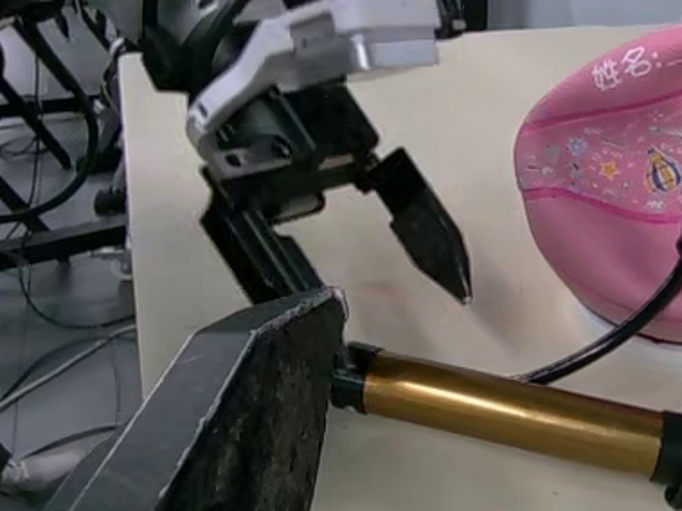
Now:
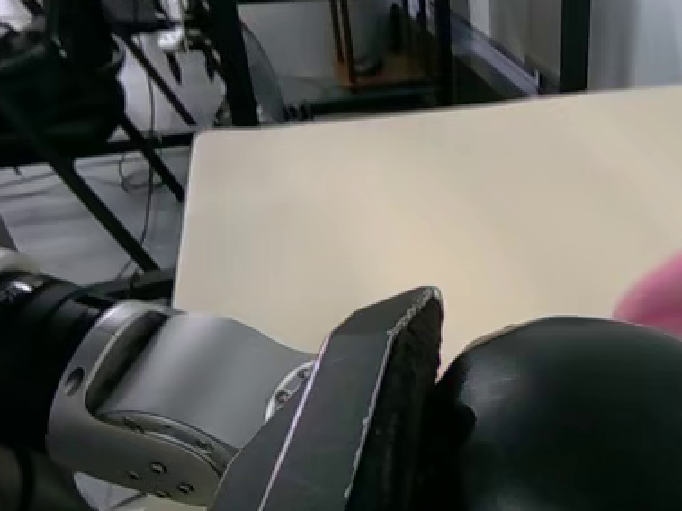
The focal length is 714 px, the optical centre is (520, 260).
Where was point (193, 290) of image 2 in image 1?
[140, 172]
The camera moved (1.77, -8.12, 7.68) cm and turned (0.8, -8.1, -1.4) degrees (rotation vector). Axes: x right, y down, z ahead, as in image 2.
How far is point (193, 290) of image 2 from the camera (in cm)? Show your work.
Match in image 1: (140, 172)
Lens distortion: small
Corrected for the turn = (140, 172) rotated by (-0.8, 8.1, 1.4) degrees = (264, 180)
Shift in y = 180 − 290 = -110 px
Pixels from centre = 180 − 260 = -80 px
Depth = (focal length × move down − pixels from centre × move ahead) / shift = (714 × (-8.12) − (-80) × 7.68) / (-110) = (-5797.68 − (-614.4)) / (-110) = -5183.28 / (-110) = 47.1 cm
